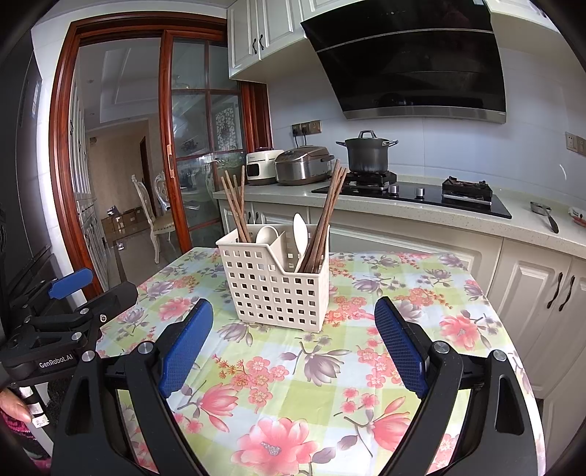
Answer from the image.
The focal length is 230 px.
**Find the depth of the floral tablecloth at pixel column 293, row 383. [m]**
0.244 m

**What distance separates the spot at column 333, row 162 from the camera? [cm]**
138.3 cm

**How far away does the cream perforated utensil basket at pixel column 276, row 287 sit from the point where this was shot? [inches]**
12.3 in

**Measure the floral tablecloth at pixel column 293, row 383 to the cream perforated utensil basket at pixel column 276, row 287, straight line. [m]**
0.134 m

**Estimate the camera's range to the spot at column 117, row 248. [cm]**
324.7 cm

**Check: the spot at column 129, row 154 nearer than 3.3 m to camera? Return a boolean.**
false

